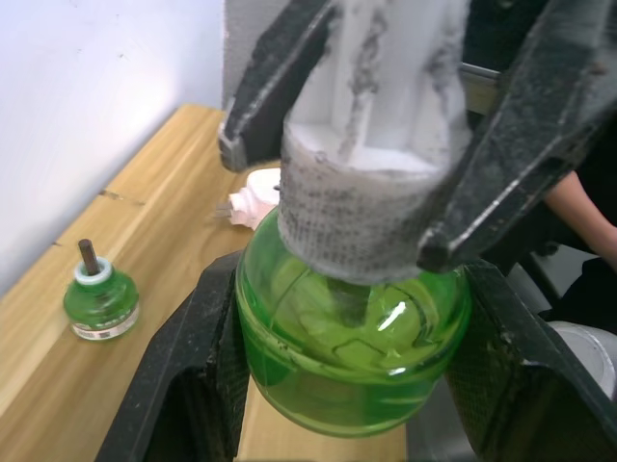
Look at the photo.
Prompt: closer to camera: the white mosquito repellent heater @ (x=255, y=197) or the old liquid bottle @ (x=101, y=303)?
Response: The old liquid bottle.

